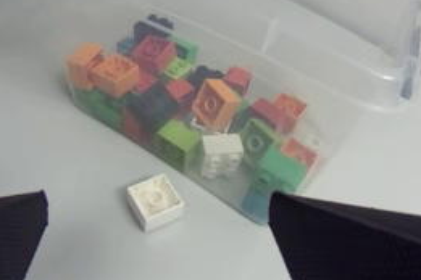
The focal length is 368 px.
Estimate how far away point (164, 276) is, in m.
0.242
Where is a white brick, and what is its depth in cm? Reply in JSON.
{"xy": [154, 205], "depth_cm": 26.2}
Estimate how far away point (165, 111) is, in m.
0.265
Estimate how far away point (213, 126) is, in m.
0.238
